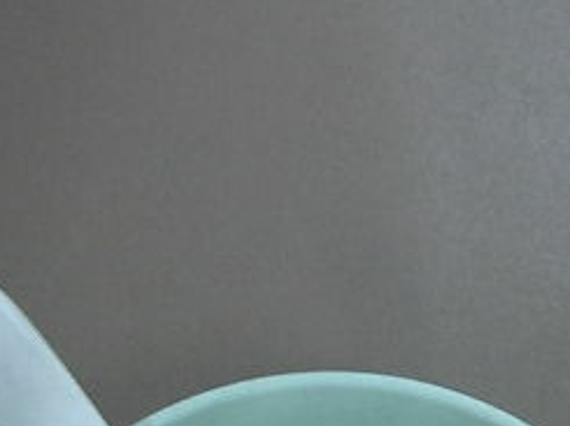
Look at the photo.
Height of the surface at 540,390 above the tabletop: 0 cm
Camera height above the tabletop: 24 cm
